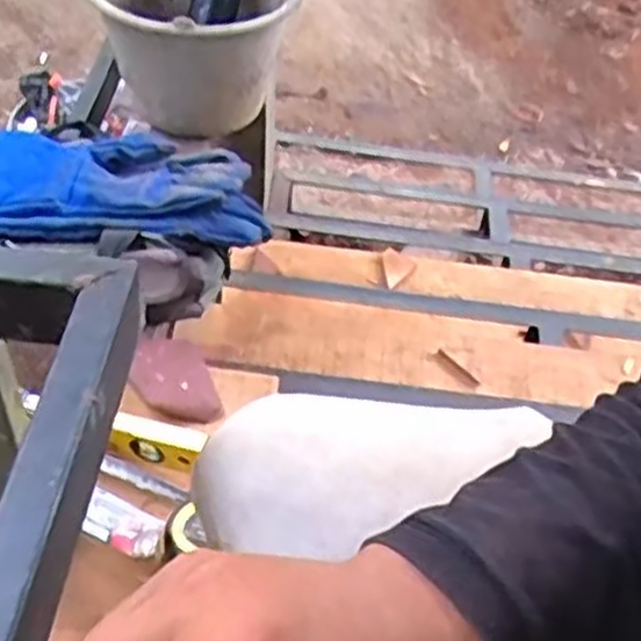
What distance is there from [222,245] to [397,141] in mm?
1455

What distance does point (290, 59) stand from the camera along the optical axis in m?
2.450

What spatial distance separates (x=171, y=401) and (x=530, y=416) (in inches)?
18.64

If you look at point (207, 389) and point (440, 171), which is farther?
point (440, 171)

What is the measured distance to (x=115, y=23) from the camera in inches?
43.66

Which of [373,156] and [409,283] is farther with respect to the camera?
[373,156]

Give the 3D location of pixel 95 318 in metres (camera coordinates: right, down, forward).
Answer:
(-0.129, -0.001, 0.500)

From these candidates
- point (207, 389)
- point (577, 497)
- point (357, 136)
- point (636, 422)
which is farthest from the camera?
point (357, 136)

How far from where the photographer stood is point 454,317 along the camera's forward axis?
56.42 inches

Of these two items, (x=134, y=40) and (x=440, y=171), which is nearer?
(x=134, y=40)

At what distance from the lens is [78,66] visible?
2.464m

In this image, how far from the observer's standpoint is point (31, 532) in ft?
1.359

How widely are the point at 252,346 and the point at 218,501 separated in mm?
769

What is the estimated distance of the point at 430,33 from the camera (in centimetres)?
279.4

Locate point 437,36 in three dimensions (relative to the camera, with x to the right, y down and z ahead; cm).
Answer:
(37.5, -91.1, 279.7)

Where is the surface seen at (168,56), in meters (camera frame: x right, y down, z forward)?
(-0.193, -0.337, 1.110)

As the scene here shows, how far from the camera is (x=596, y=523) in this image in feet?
1.035

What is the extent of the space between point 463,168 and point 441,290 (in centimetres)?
82.0

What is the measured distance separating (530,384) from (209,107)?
0.628 m

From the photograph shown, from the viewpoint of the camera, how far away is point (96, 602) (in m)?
0.778

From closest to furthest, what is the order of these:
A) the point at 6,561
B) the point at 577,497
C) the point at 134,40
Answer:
1. the point at 577,497
2. the point at 6,561
3. the point at 134,40

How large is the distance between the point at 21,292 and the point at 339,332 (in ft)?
2.897

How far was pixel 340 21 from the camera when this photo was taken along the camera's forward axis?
2.689 meters
